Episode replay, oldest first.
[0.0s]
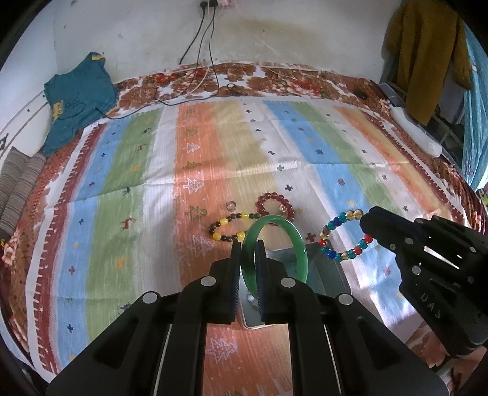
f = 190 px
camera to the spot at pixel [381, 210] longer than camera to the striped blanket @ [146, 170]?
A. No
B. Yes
A
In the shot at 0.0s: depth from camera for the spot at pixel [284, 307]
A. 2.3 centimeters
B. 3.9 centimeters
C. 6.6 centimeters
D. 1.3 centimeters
C
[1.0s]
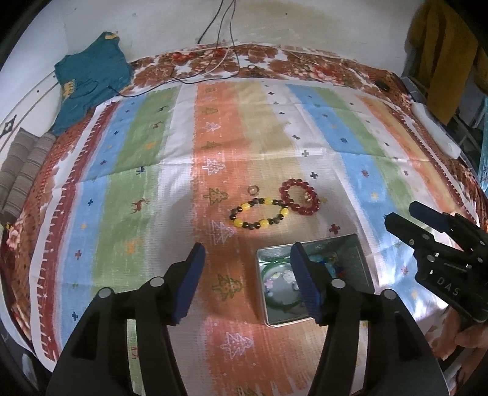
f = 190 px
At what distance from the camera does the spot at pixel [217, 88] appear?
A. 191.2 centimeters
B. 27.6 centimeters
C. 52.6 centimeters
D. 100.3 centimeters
C
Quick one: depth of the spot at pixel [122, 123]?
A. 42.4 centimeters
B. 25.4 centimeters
A
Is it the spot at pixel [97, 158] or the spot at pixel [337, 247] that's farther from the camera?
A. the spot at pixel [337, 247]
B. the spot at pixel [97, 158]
B
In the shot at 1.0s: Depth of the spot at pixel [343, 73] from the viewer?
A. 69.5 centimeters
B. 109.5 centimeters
A
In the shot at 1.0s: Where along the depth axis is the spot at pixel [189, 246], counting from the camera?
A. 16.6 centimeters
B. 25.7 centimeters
B
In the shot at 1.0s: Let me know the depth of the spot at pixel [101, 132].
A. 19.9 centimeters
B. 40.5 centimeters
B
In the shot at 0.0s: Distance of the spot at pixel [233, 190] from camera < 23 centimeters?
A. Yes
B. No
B
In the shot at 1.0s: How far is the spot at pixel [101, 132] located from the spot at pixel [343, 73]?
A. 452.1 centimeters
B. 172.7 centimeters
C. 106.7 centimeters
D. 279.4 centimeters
C
